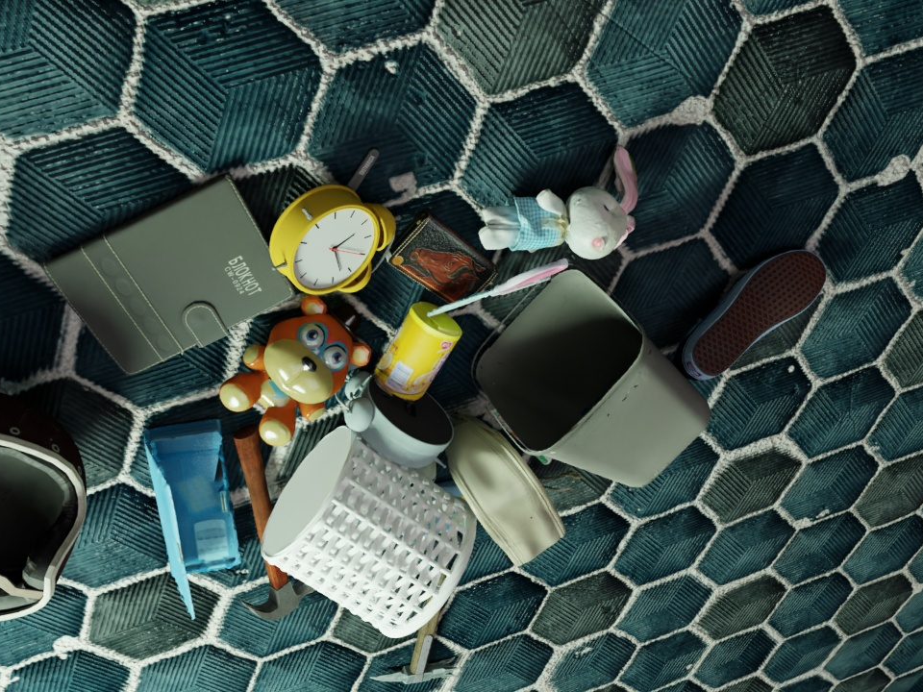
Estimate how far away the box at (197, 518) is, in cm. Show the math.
Edges: (163, 426), (193, 618)
Actual size across the view ≈ 23.4 cm
Size in the image = sqrt((193 - 163)^2 + (618 - 426)^2) = 194 px
Focal length ≈ 880 px
Depth = focal length * actual size / size in the image = 880 * 23.4 / 194 = 106.1 cm
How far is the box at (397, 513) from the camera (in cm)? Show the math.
Edges: (333, 503), (467, 507)
Actual size across the view ≈ 18.1 cm
Size in the image = sqrt((467 - 333)^2 + (507 - 503)^2) = 134 px
Depth = focal length * actual size / size in the image = 880 * 18.1 / 134 = 118.9 cm
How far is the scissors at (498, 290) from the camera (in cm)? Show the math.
Edges: (427, 312), (568, 265)
Actual size across the view ≈ 17.3 cm
Size in the image = sqrt((568 - 427)^2 + (312 - 265)^2) = 149 px
Depth = focal length * actual size / size in the image = 880 * 17.3 / 149 = 102.2 cm
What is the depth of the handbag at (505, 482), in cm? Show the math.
Edges: (452, 419), (545, 550)
Actual size across the view ≈ 20.5 cm
Size in the image = sqrt((545 - 452)^2 + (550 - 419)^2) = 161 px
Depth = focal length * actual size / size in the image = 880 * 20.5 / 161 = 112.0 cm
